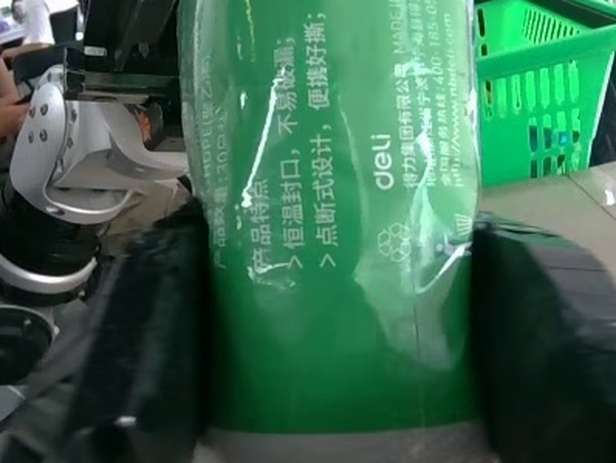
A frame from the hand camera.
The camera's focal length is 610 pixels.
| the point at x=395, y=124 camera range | 2.9 inches. |
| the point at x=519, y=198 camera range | 22.2 inches. |
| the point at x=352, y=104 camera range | 2.9 inches. |
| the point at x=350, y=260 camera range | 2.9 inches. |
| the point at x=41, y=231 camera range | 11.2 inches. |
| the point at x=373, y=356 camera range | 2.9 inches. |
